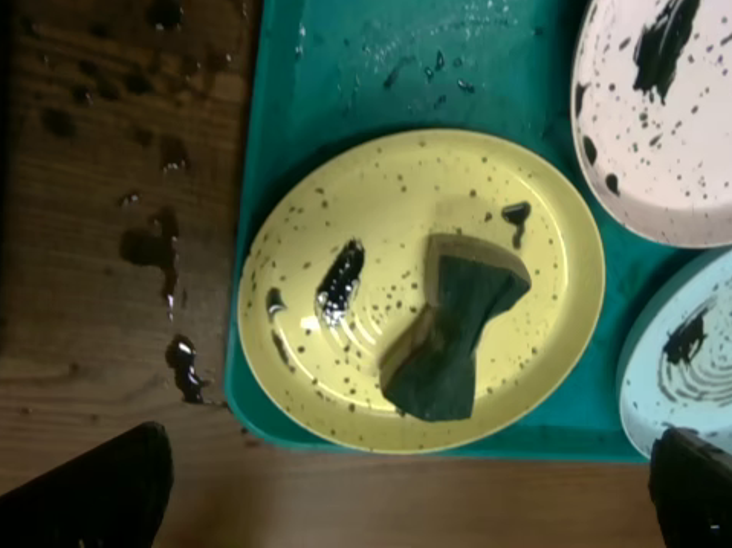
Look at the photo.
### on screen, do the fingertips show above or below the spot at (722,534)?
above

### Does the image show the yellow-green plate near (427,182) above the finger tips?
yes

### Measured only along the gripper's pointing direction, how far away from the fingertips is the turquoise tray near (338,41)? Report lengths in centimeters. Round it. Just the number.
16

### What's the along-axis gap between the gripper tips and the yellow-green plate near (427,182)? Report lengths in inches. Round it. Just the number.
6

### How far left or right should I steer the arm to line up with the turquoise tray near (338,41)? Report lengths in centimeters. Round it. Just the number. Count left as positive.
3

